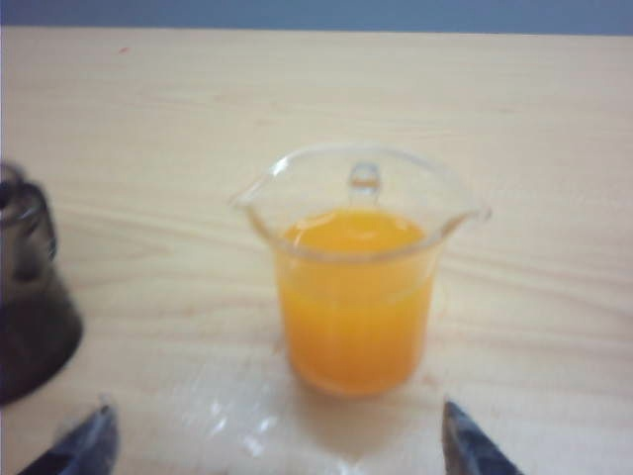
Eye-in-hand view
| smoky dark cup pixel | (30, 297) |
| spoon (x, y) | not in this picture |
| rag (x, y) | no rag in view |
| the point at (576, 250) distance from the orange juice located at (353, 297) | 12.6 centimeters |
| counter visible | true |
